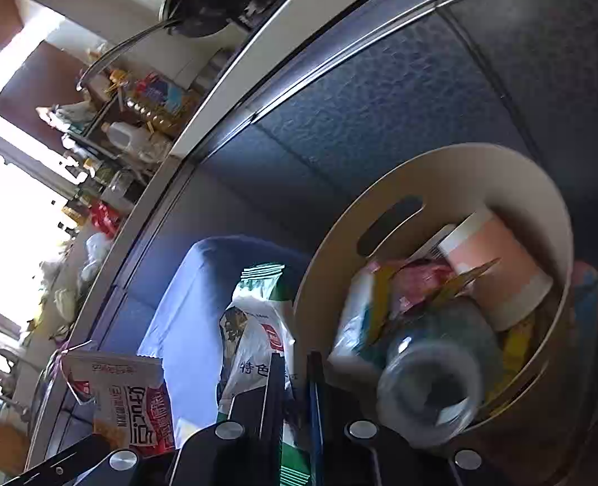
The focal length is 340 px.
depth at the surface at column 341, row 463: 6.8 cm
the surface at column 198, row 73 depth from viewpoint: 106.2 cm
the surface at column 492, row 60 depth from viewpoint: 22.4 cm
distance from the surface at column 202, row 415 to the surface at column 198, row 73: 114.5 cm
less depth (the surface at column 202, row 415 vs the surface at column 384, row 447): the surface at column 384, row 447
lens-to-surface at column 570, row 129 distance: 22.4 cm
